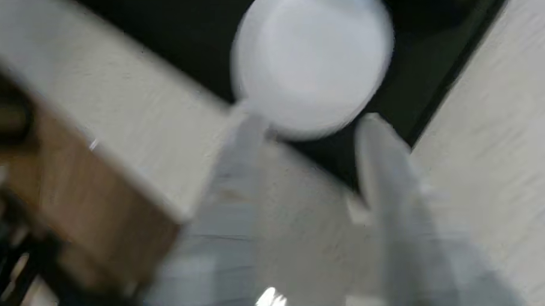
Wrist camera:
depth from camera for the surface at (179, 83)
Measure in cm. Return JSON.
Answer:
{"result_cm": 31.2}
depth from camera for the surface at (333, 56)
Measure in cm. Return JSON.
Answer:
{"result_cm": 24.5}
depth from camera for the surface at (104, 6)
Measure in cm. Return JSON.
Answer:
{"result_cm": 34.3}
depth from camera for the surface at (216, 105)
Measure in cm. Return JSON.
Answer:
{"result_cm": 29.8}
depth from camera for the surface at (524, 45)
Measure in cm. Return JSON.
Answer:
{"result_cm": 20.4}
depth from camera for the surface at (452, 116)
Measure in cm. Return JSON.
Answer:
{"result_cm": 22.3}
